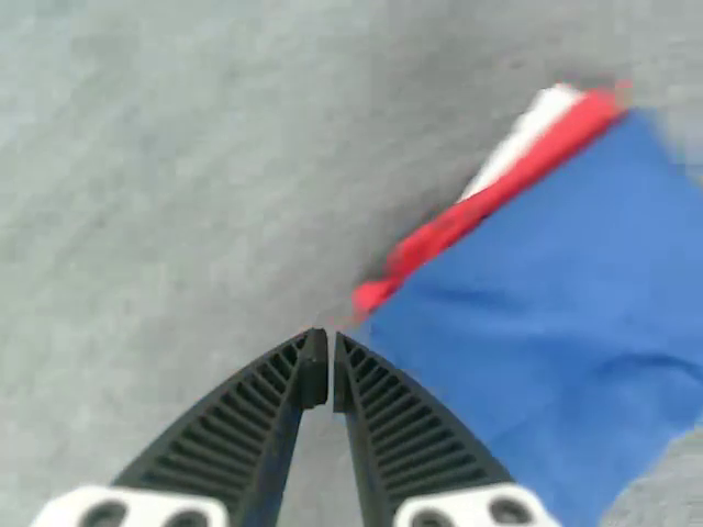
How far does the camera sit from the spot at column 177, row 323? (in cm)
26.2 cm
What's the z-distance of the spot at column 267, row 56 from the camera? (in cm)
26.2 cm
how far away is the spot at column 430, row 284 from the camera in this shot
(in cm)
22.3 cm
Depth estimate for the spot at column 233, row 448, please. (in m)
0.089 m
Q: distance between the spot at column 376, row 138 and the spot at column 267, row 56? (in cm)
7.1 cm
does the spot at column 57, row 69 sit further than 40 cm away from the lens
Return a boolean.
false
